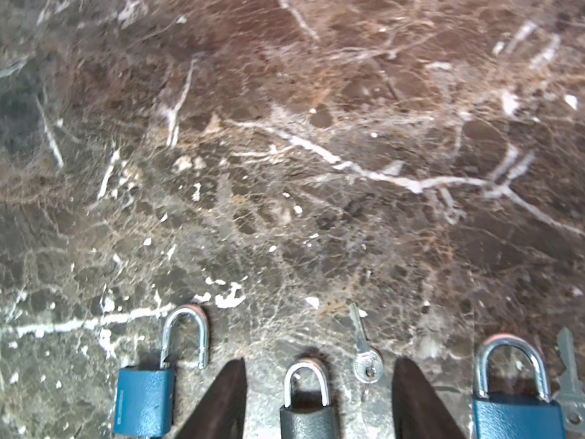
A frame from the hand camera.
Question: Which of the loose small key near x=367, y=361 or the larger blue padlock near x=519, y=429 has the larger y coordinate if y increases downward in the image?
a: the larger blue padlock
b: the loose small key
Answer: a

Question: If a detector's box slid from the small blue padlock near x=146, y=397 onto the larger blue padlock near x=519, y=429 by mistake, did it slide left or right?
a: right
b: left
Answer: a

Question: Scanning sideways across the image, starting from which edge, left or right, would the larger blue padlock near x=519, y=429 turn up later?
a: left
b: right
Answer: a

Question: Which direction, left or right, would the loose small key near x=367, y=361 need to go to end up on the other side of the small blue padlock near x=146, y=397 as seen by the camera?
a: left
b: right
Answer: a

